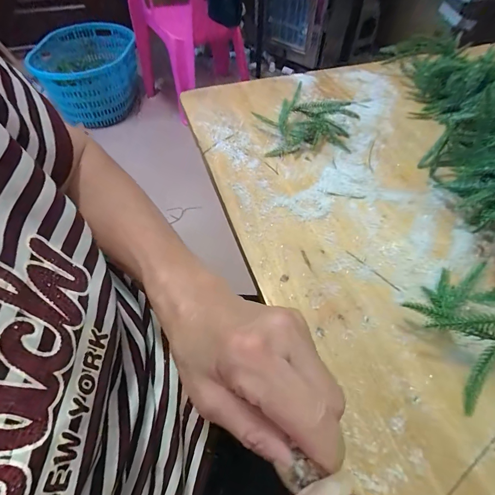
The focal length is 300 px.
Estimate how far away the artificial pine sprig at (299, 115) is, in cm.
43.7
